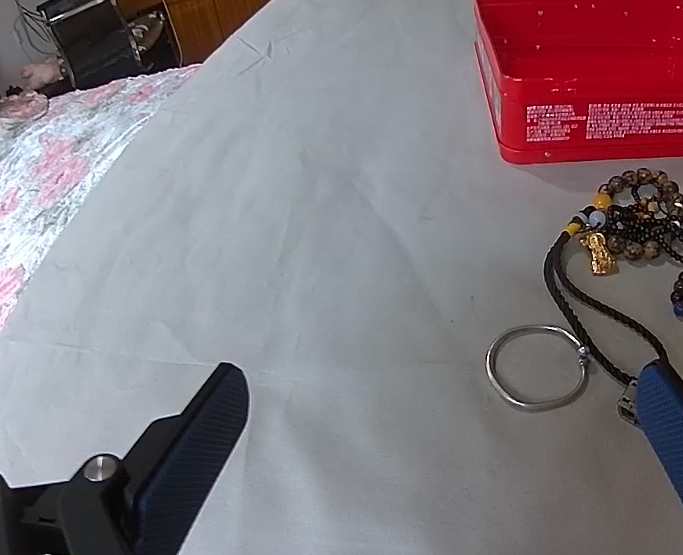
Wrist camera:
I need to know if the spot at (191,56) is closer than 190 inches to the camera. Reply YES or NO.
YES
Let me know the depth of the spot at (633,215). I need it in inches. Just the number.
9.8
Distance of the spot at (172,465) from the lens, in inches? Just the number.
3.2
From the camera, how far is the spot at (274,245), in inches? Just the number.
12.4
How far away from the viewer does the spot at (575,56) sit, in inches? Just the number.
16.8
